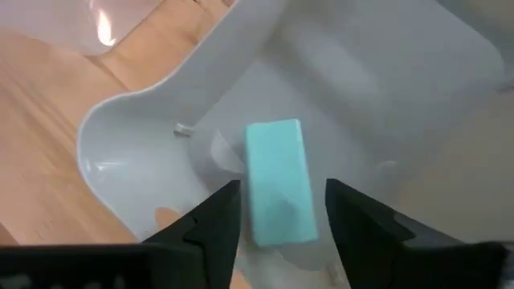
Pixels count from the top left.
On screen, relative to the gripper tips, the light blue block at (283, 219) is lower.
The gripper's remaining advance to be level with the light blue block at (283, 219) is 0.6 in.
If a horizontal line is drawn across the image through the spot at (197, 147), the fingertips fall below it.
